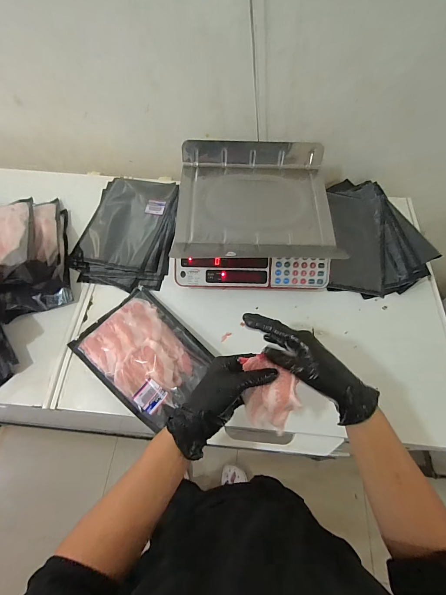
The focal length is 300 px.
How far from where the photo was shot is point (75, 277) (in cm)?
69.7

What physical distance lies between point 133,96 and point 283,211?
1.618 ft

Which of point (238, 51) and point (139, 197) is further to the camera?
point (139, 197)

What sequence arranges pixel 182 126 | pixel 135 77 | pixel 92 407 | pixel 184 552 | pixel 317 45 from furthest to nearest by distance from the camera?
pixel 182 126 → pixel 135 77 → pixel 317 45 → pixel 92 407 → pixel 184 552

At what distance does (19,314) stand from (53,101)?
0.591 m

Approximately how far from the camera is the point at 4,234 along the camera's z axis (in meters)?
0.656

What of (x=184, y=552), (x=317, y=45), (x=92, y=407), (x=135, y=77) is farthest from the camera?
(x=135, y=77)

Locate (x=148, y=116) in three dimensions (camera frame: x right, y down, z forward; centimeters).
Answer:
(-20.2, -48.6, 79.7)

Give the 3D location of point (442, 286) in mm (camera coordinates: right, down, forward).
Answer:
(828, -42, 1119)

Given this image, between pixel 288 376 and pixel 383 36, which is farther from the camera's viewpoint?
pixel 383 36

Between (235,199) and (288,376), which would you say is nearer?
(288,376)

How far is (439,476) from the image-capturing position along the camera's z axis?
1.189 metres

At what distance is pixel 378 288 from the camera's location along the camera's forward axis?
0.714 metres

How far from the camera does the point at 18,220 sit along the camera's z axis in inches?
27.33

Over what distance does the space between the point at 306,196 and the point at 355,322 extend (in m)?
0.314

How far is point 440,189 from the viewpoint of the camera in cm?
94.6

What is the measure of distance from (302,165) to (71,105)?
640 millimetres

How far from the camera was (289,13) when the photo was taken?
1.892 feet

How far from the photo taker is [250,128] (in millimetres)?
761

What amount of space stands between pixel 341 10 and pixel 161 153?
0.526 metres

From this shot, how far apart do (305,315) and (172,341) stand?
0.308 metres

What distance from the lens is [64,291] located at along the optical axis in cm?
66.6

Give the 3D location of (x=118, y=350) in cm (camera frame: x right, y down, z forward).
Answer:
(-21.3, 10.8, 60.2)
